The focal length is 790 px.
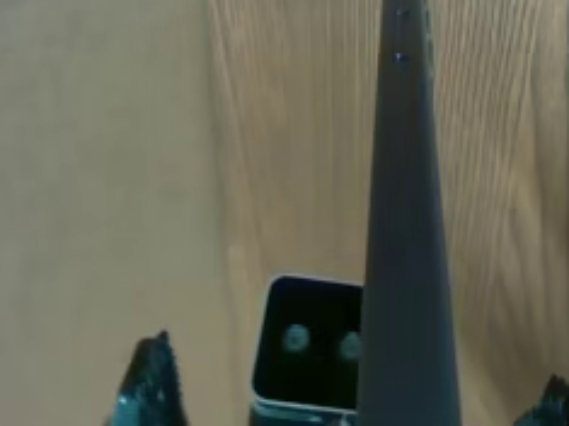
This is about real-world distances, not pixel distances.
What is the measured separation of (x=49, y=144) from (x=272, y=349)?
305mm

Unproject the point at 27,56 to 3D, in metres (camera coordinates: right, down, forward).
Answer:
(-0.143, -0.090, 0.480)

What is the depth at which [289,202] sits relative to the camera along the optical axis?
1.847 feet

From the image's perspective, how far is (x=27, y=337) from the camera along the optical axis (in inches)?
22.37

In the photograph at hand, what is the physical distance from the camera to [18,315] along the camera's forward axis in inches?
21.92

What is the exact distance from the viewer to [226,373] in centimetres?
73.2

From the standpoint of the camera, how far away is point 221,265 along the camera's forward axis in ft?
2.183

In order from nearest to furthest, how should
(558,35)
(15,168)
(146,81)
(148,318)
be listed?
1. (558,35)
2. (15,168)
3. (146,81)
4. (148,318)

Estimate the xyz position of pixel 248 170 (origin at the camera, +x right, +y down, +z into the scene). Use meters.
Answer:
(-0.023, -0.031, 0.585)

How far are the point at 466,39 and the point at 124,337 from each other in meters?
0.368

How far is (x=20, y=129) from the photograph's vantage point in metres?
0.498

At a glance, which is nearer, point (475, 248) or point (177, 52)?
point (475, 248)

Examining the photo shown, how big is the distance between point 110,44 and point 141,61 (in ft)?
0.085

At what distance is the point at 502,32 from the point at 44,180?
305mm

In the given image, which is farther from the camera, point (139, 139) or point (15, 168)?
point (139, 139)

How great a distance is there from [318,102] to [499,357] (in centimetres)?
19.1

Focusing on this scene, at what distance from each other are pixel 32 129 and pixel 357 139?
193 millimetres

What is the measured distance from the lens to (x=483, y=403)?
0.490 m

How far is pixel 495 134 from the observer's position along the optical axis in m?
0.392

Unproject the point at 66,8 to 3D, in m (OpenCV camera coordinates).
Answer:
(-0.123, -0.119, 0.482)

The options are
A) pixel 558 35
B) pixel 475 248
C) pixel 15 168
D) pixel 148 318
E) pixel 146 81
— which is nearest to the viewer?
pixel 558 35

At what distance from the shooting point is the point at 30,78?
1.598 ft

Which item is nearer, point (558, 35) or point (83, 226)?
point (558, 35)
